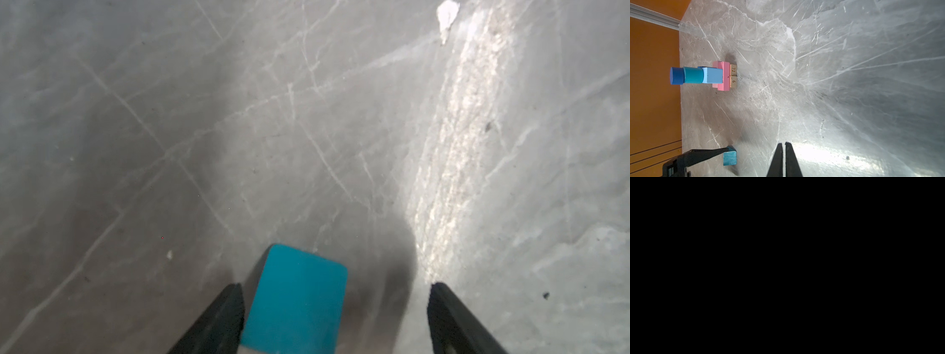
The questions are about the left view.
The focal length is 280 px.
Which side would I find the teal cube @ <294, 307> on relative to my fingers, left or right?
It's left for the teal cube @ <294, 307>.
